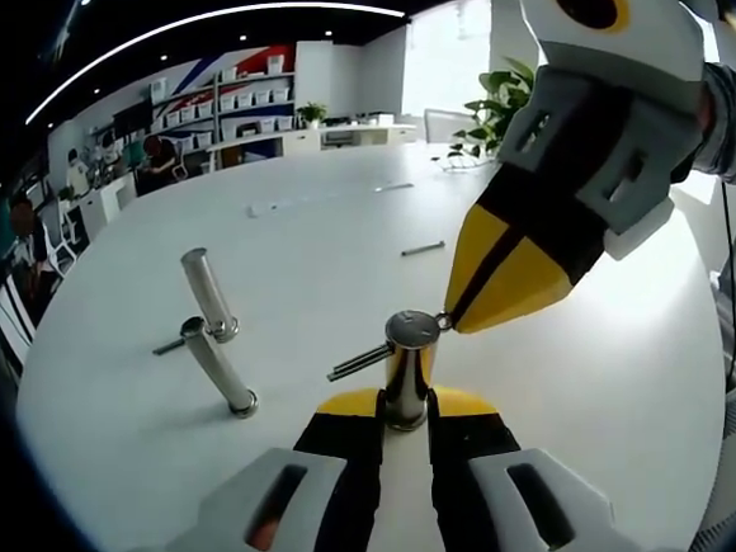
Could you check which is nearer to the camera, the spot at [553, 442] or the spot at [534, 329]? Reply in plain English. Between the spot at [553, 442] and the spot at [534, 329], the lens is nearest to the spot at [553, 442].
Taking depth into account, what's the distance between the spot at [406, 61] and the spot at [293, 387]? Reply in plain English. Measured in 3D, the distance from the spot at [406, 61] to the spot at [293, 387] is 467.4 cm.
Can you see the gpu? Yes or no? no
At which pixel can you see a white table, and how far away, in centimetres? [585, 380], 12.4 cm
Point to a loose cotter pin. [424, 250]
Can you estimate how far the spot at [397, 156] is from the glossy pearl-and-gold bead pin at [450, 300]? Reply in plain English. I can't see the glossy pearl-and-gold bead pin here.
